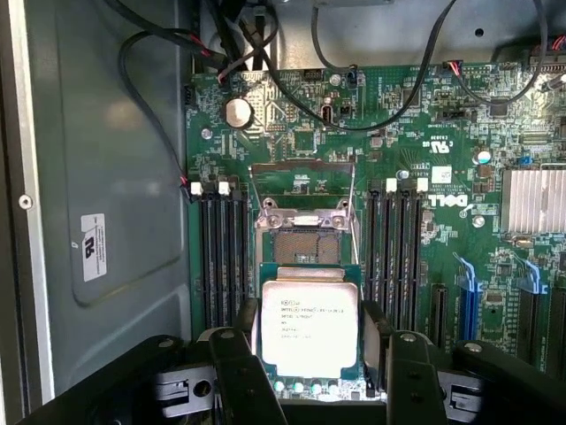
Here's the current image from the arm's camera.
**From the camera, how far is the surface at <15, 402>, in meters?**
0.123 meters

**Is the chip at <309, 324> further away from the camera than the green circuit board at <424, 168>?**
nope

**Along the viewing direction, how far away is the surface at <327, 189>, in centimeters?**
25.5 centimeters

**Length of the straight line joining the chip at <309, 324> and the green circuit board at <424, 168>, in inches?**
6.1 inches

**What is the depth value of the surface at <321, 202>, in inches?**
10.1 inches

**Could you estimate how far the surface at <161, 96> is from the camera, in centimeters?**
22.8 centimeters

